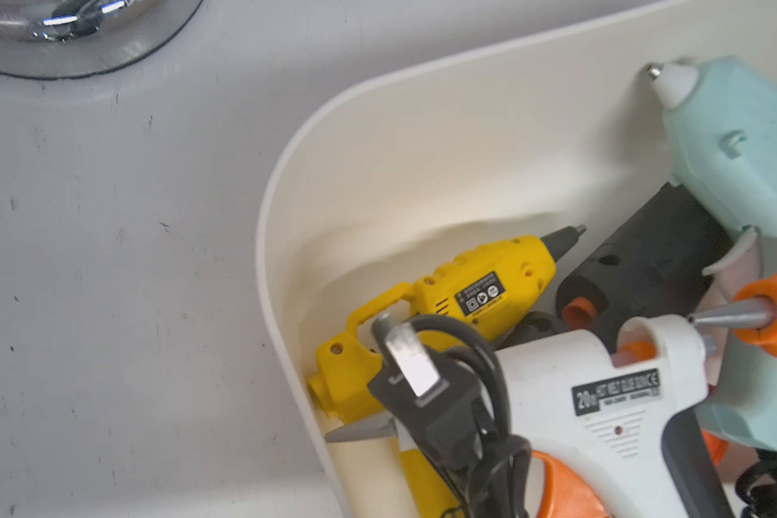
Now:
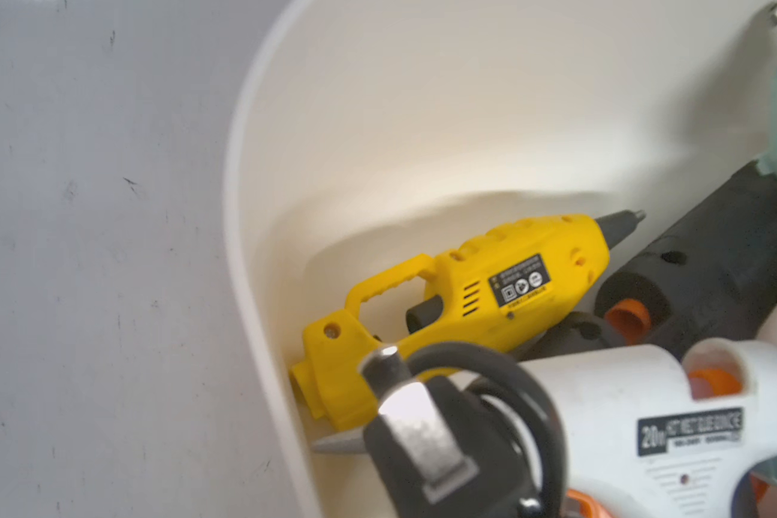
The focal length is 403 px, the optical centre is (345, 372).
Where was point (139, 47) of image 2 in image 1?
[171, 126]
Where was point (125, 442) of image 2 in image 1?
[163, 423]
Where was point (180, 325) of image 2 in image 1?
[204, 331]
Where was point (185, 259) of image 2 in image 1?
[207, 281]
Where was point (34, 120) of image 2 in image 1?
[95, 185]
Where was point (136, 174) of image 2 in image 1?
[169, 219]
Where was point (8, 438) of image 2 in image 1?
[77, 422]
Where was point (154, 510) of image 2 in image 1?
[187, 476]
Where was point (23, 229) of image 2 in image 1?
[87, 265]
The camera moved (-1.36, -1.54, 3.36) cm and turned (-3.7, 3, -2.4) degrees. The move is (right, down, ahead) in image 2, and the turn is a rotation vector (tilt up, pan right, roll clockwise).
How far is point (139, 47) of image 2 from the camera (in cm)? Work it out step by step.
Same point in image 1: (171, 126)
Lens distortion: small, but non-square pixels can throw off triangulation
Depth by eye: about 14.0 cm
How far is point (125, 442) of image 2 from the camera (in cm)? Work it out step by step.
Same point in image 1: (163, 423)
Lens distortion: small
With the camera's turn undone = (163, 423) rotated by (3.7, -3, 2.4) degrees = (137, 389)
Shift in y = 389 - 442 = -53 px
Pixels from centre = 389 - 372 = 17 px
Depth = (focal length * move down - pixels from centre * move ahead) / shift = (403 * (-1.54) - 17 * 3.36) / (-53) = (-620.62 - 57.12) / (-53) = -677.74 / (-53) = 12.8 cm
